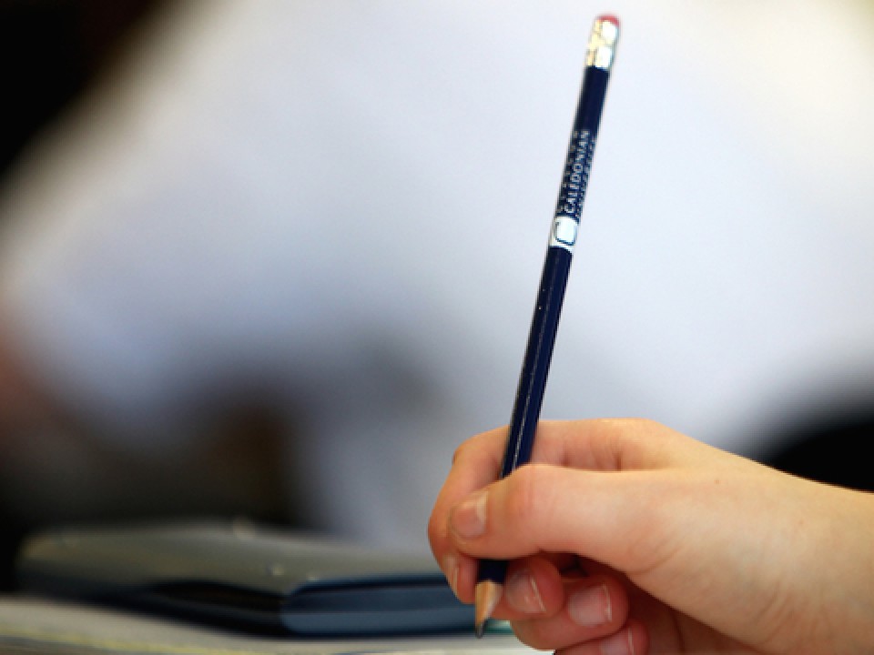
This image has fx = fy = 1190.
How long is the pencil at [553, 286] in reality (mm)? 178 mm
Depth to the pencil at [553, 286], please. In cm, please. 33 cm
